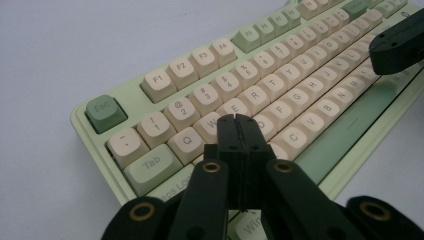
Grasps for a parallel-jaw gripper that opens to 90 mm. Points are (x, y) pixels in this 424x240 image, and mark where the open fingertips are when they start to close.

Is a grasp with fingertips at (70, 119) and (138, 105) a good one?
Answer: Yes

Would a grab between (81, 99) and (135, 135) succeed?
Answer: No

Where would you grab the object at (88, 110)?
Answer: [[71, 129], [130, 94]]

